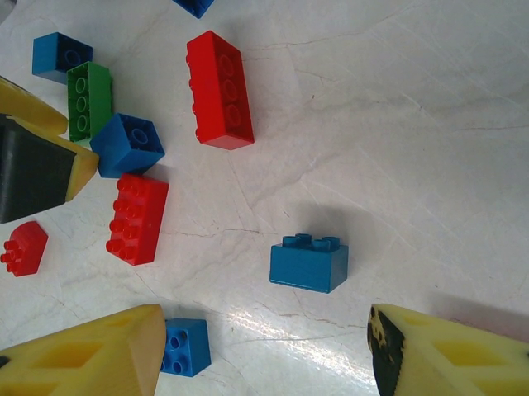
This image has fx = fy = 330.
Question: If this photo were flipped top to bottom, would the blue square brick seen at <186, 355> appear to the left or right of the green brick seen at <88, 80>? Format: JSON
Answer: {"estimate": "right"}

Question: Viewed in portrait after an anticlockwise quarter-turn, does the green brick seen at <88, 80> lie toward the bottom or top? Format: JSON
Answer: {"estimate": "bottom"}

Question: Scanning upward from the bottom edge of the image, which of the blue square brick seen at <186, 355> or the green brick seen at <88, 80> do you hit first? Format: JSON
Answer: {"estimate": "the blue square brick"}

